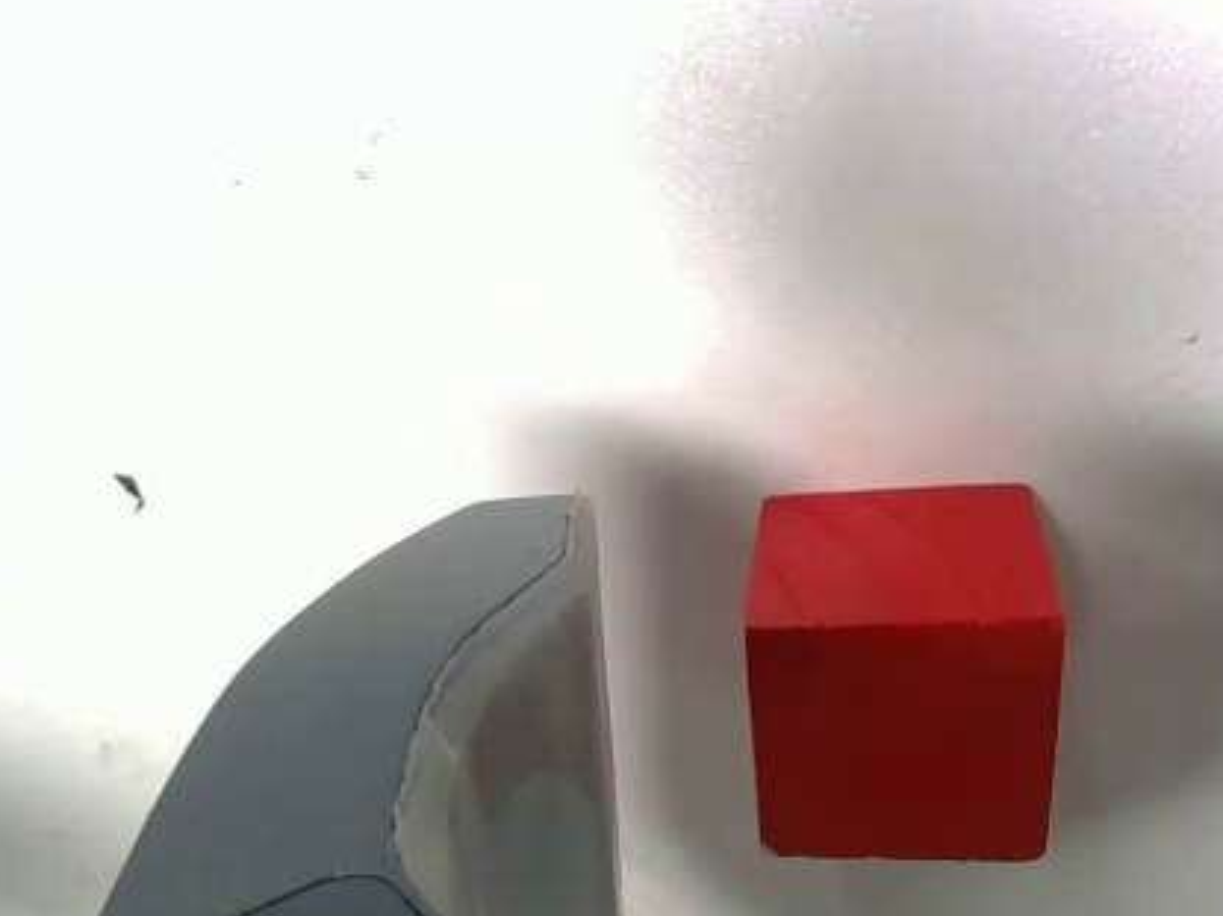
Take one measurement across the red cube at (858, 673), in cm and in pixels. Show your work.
Actual size ≈ 3.7 cm
Opposite edges: (750, 673), (1059, 673)
Size in pixels = 1059 − 750 = 309 px
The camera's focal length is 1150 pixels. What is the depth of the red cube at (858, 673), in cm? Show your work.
Distance from the camera = focal length × actual size ÷ size in pixels = 1150 × 3.7 ÷ 309 = 13.8 cm
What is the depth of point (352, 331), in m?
0.180
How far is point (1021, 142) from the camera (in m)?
0.146
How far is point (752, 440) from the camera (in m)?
0.176
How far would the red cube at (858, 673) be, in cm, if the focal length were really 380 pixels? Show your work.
Distance from the camera = focal length × actual size ÷ size in pixels = 380 × 3.7 ÷ 309 = 4.6 cm
